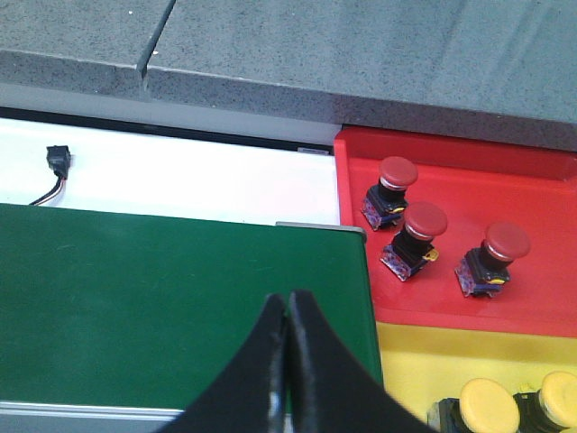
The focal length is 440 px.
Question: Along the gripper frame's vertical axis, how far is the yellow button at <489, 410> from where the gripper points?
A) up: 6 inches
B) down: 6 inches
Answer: B) down: 6 inches

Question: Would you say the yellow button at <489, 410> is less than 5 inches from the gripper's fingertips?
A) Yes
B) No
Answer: B) No

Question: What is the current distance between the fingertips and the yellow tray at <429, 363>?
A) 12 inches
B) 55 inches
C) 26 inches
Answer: A) 12 inches

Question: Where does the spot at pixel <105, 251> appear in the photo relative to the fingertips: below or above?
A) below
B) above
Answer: B) above

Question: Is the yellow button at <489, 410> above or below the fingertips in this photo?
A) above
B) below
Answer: B) below

